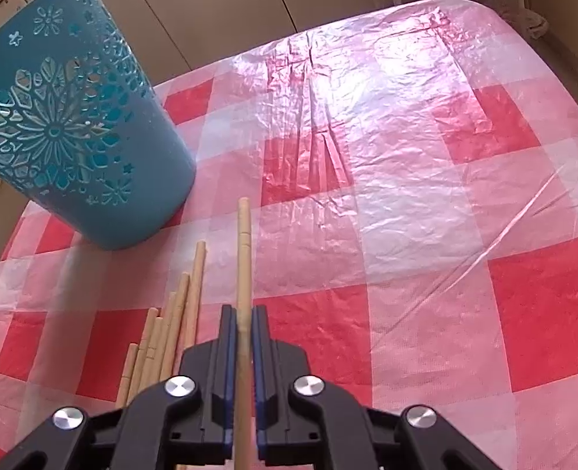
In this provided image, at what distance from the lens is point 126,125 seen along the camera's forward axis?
173 millimetres

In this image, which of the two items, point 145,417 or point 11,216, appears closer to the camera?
point 145,417

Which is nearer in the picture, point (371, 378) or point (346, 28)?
point (371, 378)

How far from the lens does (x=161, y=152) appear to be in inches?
8.00

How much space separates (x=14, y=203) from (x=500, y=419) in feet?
4.918

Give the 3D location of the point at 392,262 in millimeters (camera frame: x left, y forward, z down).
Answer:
(-46, 155, 12)

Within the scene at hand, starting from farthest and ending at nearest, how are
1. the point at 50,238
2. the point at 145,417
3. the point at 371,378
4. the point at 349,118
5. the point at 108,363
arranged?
the point at 50,238 → the point at 349,118 → the point at 108,363 → the point at 371,378 → the point at 145,417

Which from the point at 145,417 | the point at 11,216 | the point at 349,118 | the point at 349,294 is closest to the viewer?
the point at 145,417

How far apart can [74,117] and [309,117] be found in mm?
147

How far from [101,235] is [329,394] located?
189 millimetres

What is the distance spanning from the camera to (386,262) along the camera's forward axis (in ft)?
0.515

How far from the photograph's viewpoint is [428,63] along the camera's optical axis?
0.718 feet

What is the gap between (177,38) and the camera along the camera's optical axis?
0.962 meters

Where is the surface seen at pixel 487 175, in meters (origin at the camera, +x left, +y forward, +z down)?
(-0.101, 0.159, -0.029)

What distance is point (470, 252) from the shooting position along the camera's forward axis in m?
0.144

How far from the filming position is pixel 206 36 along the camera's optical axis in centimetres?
96.4

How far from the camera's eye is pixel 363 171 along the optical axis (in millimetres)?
190

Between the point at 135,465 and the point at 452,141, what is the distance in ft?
0.646

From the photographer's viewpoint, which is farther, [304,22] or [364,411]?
[304,22]

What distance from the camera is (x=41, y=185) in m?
0.160

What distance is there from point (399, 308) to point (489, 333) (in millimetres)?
41

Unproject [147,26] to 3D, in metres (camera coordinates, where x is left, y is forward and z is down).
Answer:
(0.423, 0.914, -0.654)

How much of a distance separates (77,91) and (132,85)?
0.038m
